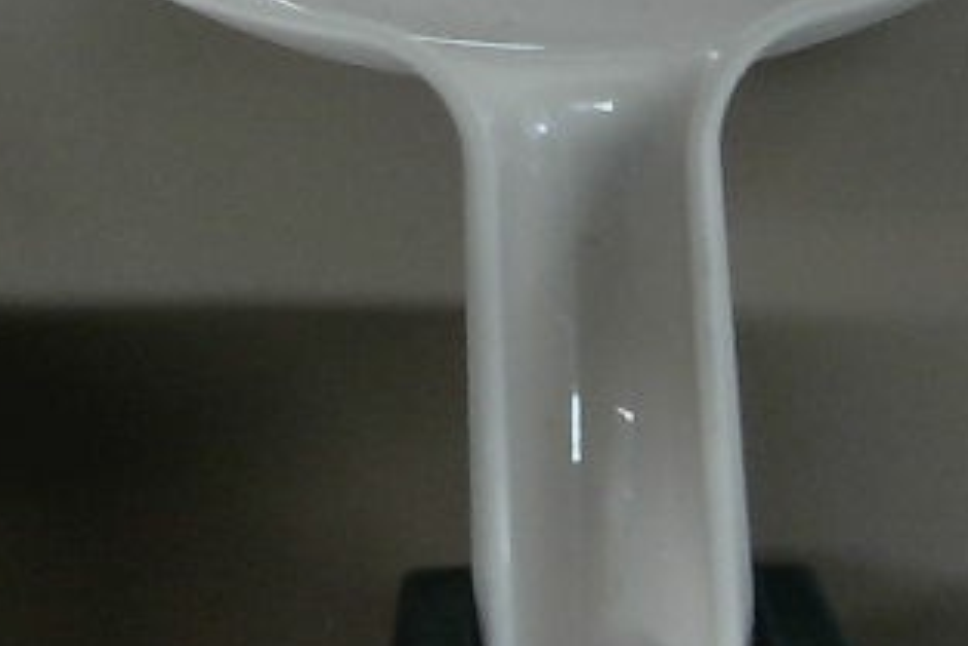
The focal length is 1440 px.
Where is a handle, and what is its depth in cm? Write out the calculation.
Position in the image: (601, 341)
Opposite edges: (474, 471), (740, 461)
Size in the image = √((740 - 474)² + (471 - 461)²) = 266 px
Actual size ≈ 2.8 cm
Depth = focal length · actual size / size in the image = 1440 · 2.8 / 266 = 15.2 cm
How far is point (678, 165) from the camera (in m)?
0.17
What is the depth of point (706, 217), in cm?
16.0
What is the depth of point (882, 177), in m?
0.26
